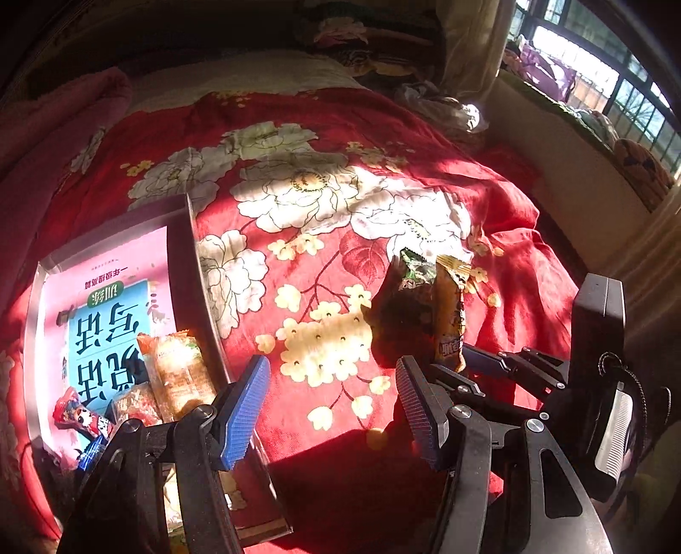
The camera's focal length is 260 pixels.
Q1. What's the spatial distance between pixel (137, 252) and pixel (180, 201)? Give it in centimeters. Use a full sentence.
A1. The real-world distance between pixel (137, 252) and pixel (180, 201) is approximately 7.0 cm.

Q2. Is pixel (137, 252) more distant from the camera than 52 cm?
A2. no

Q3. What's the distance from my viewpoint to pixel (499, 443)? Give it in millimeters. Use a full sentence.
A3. From the lens, pixel (499, 443) is about 62 mm away.

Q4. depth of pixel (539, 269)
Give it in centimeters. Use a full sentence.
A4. Pixel (539, 269) sits 26.3 cm from the camera.

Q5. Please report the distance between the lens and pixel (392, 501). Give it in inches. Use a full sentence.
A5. Looking through the camera, pixel (392, 501) is about 5.5 in away.

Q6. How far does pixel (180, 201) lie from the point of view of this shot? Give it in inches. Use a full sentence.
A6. Measured from the camera, pixel (180, 201) is 9.0 in away.

